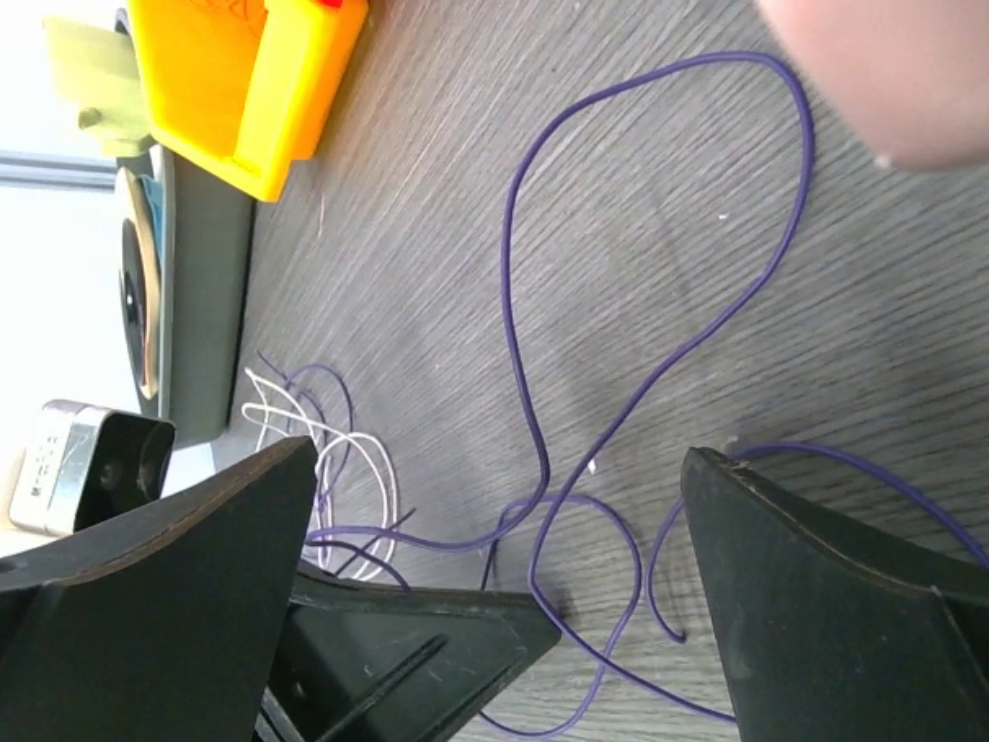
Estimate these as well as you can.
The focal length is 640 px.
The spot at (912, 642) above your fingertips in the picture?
no
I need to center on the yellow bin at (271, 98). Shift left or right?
left
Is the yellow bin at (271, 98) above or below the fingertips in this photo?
above
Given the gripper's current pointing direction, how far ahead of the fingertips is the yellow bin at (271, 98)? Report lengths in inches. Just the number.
8.1
